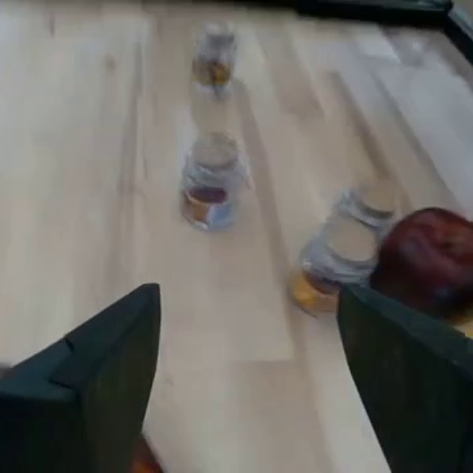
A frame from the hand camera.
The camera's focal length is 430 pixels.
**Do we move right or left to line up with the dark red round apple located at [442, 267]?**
Right

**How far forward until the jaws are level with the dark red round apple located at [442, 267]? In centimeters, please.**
10.7 centimeters

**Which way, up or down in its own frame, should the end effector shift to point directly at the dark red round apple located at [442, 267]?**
Down

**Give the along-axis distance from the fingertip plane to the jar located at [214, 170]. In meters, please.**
0.175 meters

